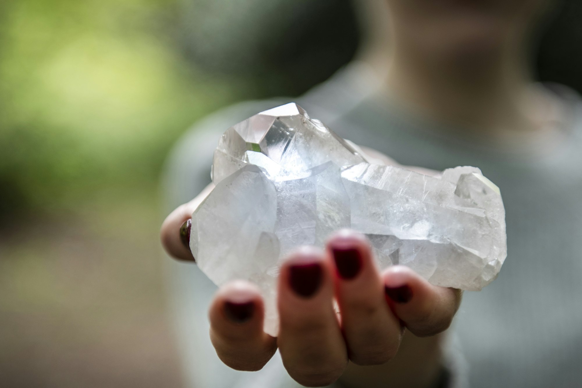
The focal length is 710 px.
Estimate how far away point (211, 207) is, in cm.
21.5
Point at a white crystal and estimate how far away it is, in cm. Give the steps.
Pixel: (332, 196)
Opposite edges: (211, 194), (504, 229)
Size in pixels = sqrt((504 - 211)**2 + (229 - 194)**2) = 295 px
Physical size ~ 9.3 cm
Depth = focal length * physical size / size in pixels = 710 * 9.3 / 295 = 22.4 cm
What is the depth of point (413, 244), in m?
0.22
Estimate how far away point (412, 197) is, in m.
0.23
